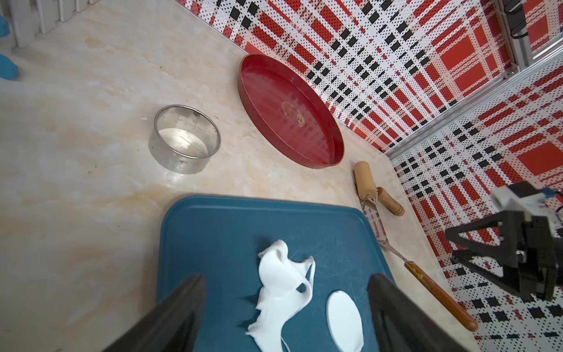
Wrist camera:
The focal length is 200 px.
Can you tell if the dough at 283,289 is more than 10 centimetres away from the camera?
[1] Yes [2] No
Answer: 1
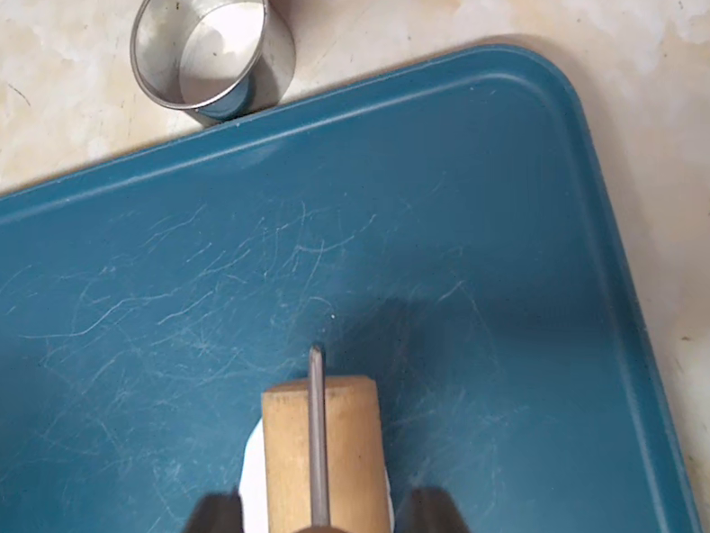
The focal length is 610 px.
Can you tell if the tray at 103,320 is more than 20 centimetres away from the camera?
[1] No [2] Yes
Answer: 2
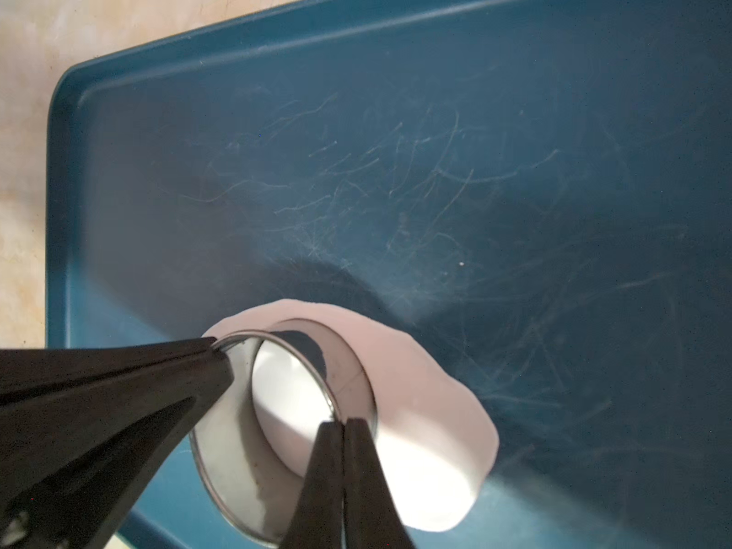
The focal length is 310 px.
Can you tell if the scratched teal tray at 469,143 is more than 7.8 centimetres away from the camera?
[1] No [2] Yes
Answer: 2
